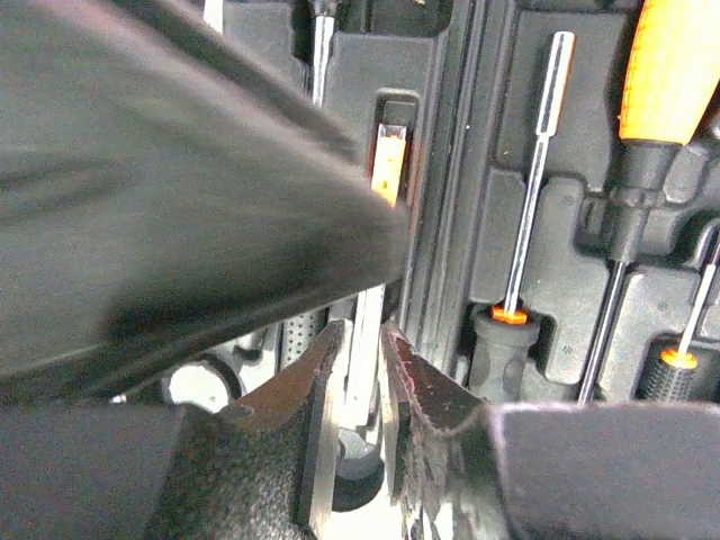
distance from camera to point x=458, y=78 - 0.144 meters.
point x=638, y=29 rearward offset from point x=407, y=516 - 0.065 meters.
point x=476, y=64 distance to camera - 0.142 meters.
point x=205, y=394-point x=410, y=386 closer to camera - Point x=410, y=386.
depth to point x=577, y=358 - 0.164 meters.
